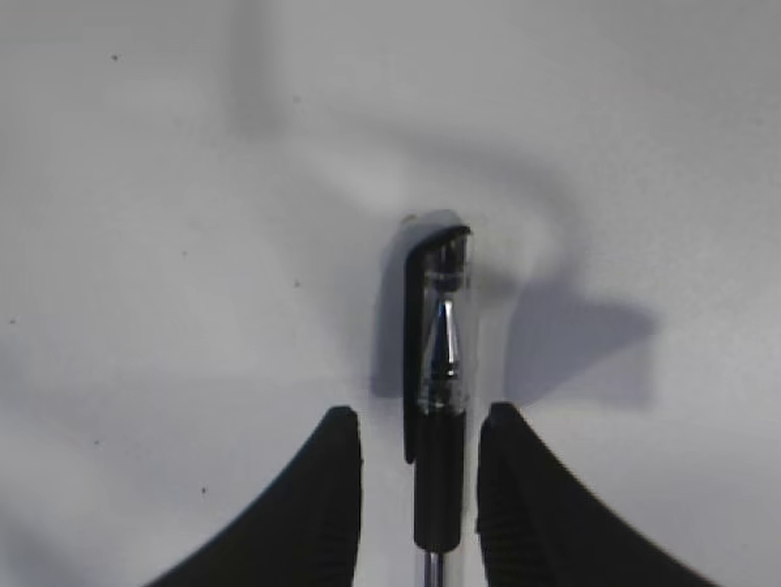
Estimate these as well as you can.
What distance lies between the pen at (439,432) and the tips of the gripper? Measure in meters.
Around 0.011 meters to the pen at (439,432).
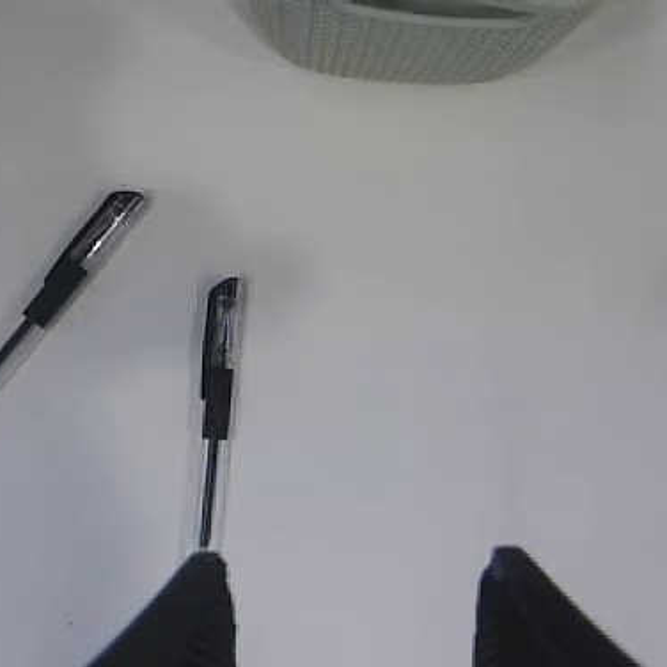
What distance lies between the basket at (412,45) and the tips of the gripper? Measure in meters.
Around 0.264 meters to the basket at (412,45).
